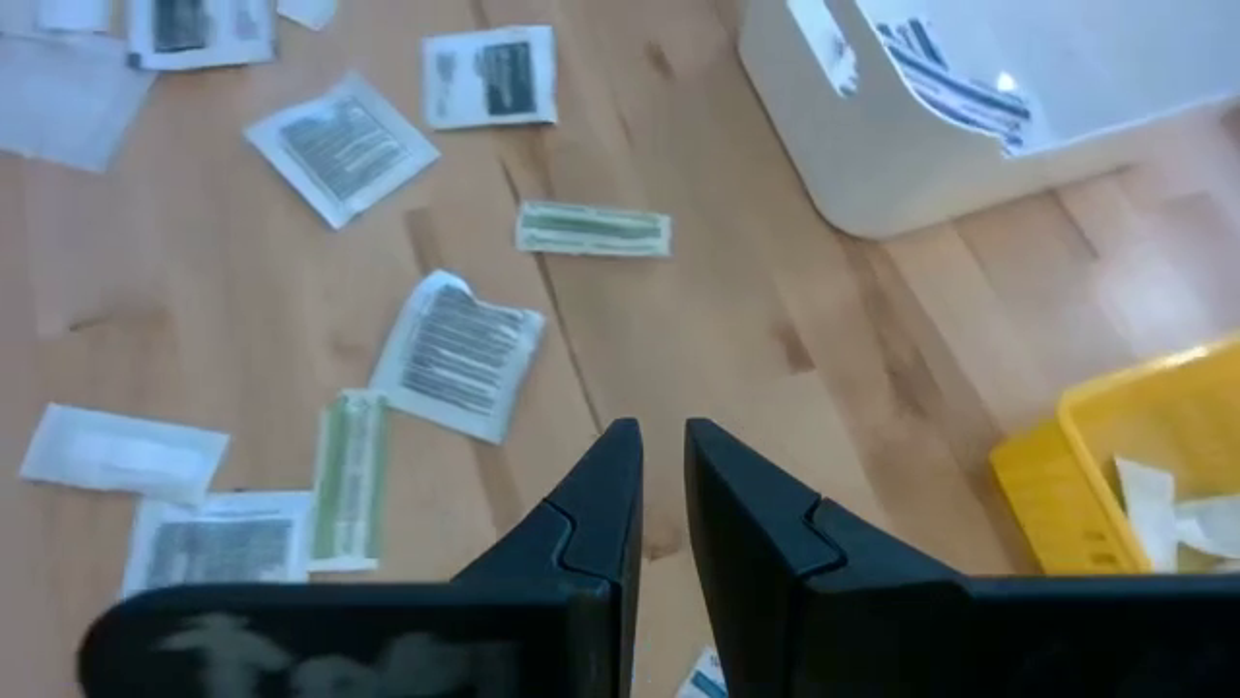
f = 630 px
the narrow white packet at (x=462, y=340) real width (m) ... 0.051
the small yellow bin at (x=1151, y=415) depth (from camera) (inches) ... 9.6
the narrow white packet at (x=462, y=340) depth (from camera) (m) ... 0.228
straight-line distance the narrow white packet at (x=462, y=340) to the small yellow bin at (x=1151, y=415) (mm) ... 266
